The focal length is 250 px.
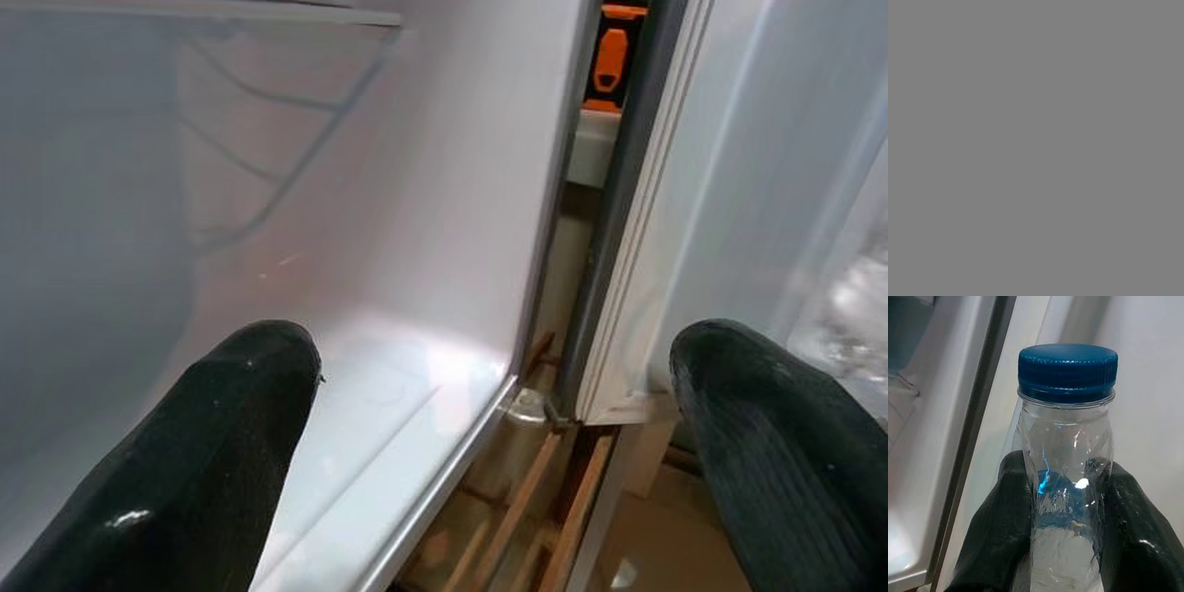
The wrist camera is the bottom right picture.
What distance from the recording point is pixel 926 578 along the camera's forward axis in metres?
0.300

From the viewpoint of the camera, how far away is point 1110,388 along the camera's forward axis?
0.230ft

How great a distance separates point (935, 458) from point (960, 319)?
0.463ft

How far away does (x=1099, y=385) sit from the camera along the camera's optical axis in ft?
0.218

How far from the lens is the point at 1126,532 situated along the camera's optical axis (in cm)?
6.1

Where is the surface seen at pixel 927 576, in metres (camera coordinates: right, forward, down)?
(-0.128, 0.300, 0.157)

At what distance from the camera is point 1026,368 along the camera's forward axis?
0.068 meters

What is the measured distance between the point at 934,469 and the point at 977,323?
0.508ft

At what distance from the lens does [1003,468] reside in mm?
76

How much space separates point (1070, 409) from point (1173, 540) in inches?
1.66

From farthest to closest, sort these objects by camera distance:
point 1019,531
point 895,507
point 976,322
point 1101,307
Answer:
point 895,507
point 976,322
point 1101,307
point 1019,531

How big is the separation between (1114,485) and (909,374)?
12.26 inches

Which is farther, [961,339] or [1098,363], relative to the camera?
[961,339]

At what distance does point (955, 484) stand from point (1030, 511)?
9.00 inches

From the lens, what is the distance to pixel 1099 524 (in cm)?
7.6

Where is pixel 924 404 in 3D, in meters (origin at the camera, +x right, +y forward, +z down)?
(-0.126, 0.283, -0.045)

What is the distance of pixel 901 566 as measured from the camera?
290mm

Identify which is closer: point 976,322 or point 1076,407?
point 1076,407

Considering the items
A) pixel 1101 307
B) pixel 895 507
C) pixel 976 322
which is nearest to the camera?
pixel 1101 307

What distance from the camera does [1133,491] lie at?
7.0 cm

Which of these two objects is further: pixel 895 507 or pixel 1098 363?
pixel 895 507

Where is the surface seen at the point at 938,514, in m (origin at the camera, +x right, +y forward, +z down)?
(-0.109, 0.282, 0.079)

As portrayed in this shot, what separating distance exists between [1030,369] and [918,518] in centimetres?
28.4
